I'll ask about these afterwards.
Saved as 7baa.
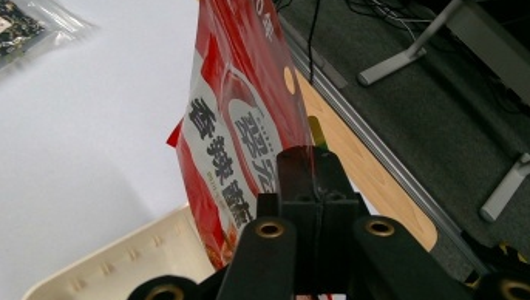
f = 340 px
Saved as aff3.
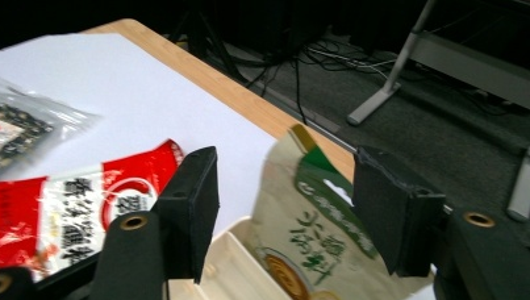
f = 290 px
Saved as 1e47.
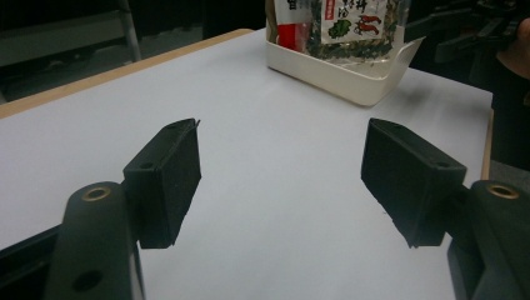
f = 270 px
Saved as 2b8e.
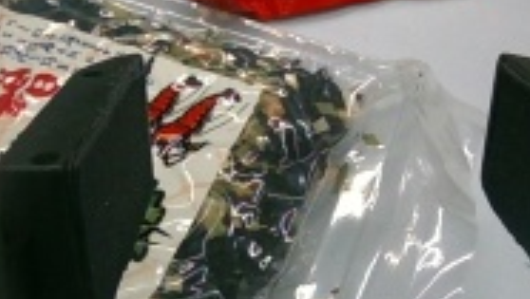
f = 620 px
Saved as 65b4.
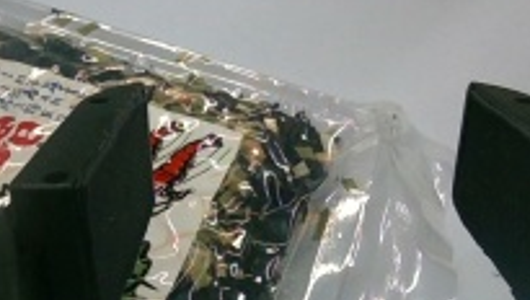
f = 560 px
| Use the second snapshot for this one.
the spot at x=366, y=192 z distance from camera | 92 millimetres |
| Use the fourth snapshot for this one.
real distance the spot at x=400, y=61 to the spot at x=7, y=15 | 156 millimetres |
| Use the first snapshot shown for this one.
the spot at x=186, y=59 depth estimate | 465 millimetres |
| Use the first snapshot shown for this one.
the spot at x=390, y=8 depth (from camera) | 1837 millimetres |
